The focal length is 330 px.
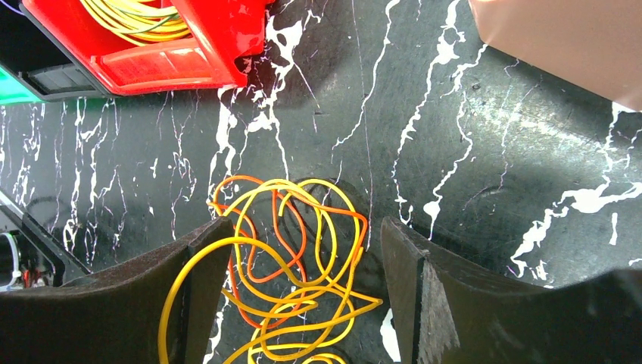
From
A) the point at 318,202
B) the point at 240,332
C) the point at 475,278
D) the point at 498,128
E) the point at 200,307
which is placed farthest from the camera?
the point at 240,332

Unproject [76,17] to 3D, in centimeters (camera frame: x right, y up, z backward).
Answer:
(-14.6, 10.0, -19.3)

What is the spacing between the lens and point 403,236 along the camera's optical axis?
0.373 ft

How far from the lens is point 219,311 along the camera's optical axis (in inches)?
8.88

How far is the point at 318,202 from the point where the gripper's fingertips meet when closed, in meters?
0.031

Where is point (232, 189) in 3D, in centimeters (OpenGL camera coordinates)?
(-5.8, -0.2, -21.4)

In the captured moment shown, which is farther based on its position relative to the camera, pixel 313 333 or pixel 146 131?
pixel 146 131

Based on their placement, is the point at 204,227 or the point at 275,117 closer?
the point at 204,227

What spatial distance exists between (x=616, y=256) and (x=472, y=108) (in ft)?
0.244

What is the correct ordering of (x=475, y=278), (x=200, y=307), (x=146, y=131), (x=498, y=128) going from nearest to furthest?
(x=475, y=278)
(x=200, y=307)
(x=498, y=128)
(x=146, y=131)

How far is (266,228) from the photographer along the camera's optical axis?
0.657 feet

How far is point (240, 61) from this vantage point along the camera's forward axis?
20.7 centimetres

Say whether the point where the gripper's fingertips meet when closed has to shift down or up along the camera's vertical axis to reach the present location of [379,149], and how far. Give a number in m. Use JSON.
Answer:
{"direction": "up", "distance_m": 0.035}

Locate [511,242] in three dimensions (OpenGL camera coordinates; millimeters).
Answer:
(77, -23, -133)

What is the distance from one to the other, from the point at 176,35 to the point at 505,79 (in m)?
0.178

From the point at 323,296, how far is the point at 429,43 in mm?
138

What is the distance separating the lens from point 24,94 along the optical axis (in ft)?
0.976

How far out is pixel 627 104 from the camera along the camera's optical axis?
0.362ft

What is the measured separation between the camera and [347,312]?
17.2 centimetres

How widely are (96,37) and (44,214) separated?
282 mm

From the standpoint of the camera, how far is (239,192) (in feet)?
0.693

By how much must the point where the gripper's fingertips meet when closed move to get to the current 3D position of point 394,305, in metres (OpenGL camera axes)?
(0.036, -0.028, 0.024)

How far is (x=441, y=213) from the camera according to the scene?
5.78 inches

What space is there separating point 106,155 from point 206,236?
24.5cm

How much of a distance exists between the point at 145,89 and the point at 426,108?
0.571ft

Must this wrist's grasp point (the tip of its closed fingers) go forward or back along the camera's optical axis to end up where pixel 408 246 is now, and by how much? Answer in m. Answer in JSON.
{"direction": "back", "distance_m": 0.044}

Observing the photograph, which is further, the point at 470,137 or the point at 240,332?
the point at 240,332
